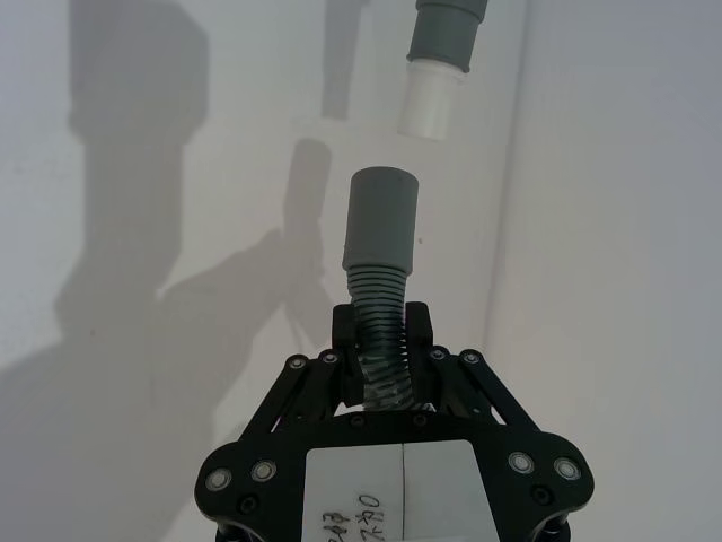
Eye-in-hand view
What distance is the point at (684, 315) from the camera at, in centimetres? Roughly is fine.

39 cm

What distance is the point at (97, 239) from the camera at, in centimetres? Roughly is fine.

18 cm

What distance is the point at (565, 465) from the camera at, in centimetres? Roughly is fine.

10 cm

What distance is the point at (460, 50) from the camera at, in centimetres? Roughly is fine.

16 cm

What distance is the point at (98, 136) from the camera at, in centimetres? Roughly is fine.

18 cm

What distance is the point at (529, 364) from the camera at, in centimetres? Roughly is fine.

41 cm

